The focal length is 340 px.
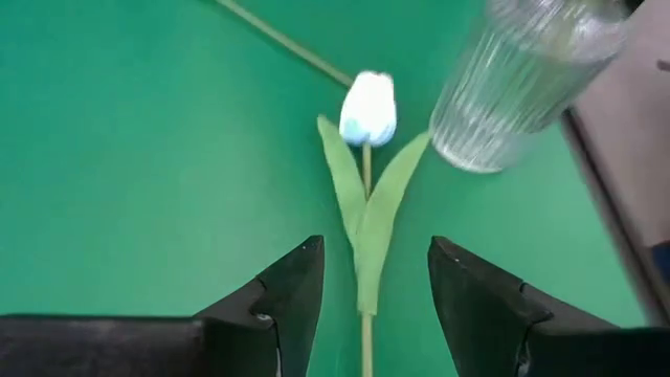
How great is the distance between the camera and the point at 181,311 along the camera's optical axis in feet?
0.545

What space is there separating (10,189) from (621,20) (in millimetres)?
309

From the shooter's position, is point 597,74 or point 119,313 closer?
point 597,74

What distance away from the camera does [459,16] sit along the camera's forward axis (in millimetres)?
279

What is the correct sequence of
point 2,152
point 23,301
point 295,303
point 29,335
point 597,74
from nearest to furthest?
1. point 29,335
2. point 295,303
3. point 597,74
4. point 23,301
5. point 2,152

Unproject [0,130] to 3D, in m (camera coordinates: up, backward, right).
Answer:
(0.038, -0.206, -0.207)

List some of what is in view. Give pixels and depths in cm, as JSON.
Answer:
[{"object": "white tulip", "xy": [367, 110], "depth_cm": 19.8}]

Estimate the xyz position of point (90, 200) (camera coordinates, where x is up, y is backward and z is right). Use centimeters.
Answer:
(-0.5, -19.0, -14.0)

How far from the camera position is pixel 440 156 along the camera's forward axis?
0.711 feet

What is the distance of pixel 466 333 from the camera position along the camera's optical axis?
0.228 ft

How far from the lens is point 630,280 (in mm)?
183

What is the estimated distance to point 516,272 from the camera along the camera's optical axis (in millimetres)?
185

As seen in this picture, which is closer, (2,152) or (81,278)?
(81,278)

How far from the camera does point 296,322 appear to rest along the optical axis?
66 mm

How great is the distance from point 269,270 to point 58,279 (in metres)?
0.157

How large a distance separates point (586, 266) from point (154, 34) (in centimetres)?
32.4

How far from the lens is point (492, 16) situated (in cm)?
14.4

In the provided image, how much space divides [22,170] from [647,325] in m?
0.358
